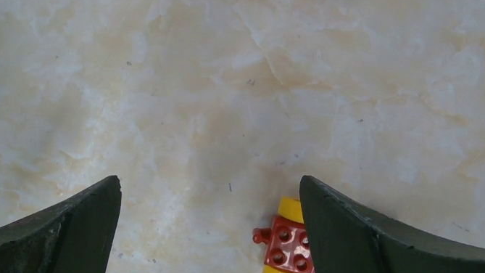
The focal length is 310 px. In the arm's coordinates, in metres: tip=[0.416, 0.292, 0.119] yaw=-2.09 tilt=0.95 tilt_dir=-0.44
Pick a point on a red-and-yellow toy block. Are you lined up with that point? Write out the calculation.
Red-and-yellow toy block: pixel (285, 245)
Going straight down, the gripper lands at: (226, 175)
Offset right in the image: about 0.042 m
Offset up in the image: about -0.046 m
Image right, in the arm's axes = (cos(yaw), sin(yaw)) = (cos(-2.09), sin(-2.09)) = (-0.496, -0.868)
Image up, in the arm's axes = (-sin(yaw), cos(yaw)) = (0.868, -0.496)
Move = offset right * image right + offset up * image up = 0.042 * (-0.496, -0.868) + (-0.046) * (0.868, -0.496) = (-0.061, -0.014) m
Goal = tip + move = (0.416, 0.292) + (-0.061, -0.014) = (0.355, 0.278) m
Distance to move = sqrt((-0.061)^2 + (-0.014)^2) = 0.063 m
Lined up (within 0.02 m)? 0.063 >= 0.02, so no
